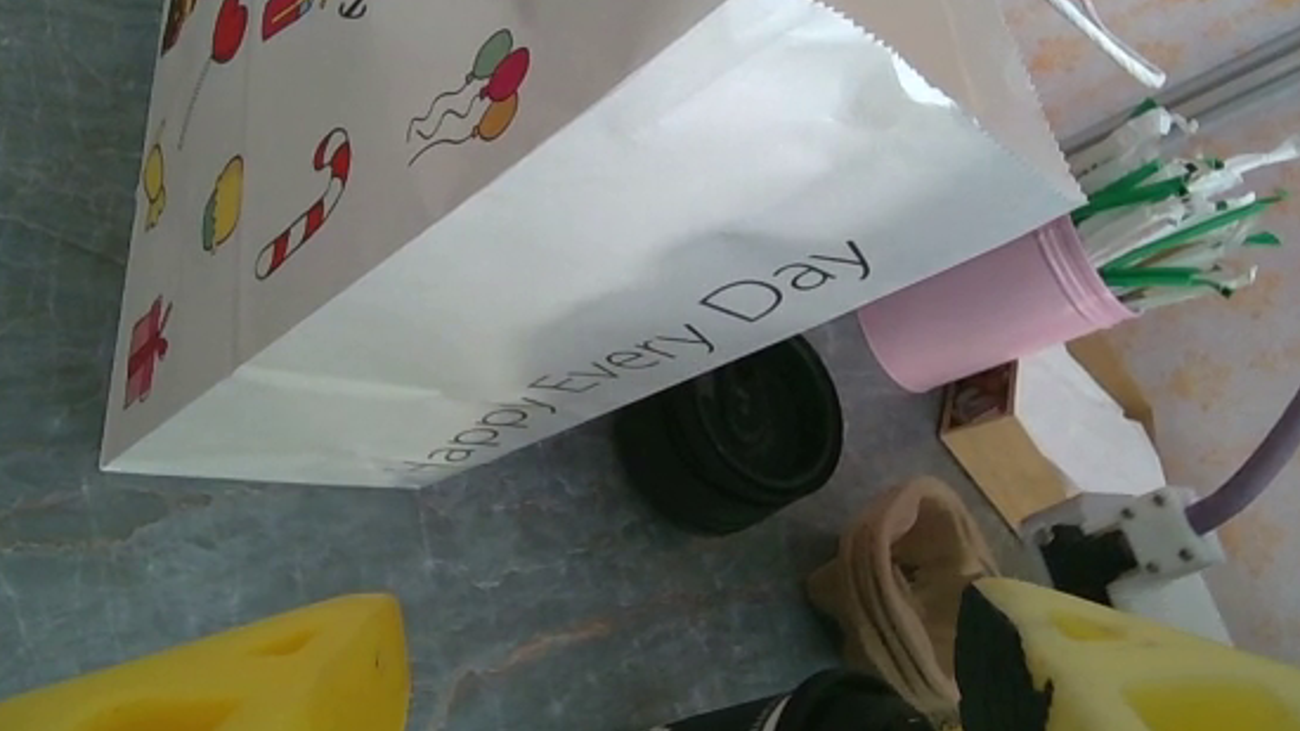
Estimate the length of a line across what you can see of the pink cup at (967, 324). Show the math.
True size ~ 15.1 cm
Endpoints: (883, 363), (1092, 269)
Size in the image = sqrt((1092 - 883)**2 + (363 - 269)**2) = 229 px
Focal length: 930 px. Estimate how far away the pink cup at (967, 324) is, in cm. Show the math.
Distance from the camera = focal length * true size / size in the image = 930 * 15.1 / 229 = 61.3 cm
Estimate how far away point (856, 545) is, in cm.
46.2
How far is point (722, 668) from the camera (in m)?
0.438
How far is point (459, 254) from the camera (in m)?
0.180
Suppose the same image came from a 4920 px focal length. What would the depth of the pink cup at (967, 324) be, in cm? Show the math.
Distance from the camera = focal length * true size / size in the image = 4920 * 15.1 / 229 = 324.4 cm
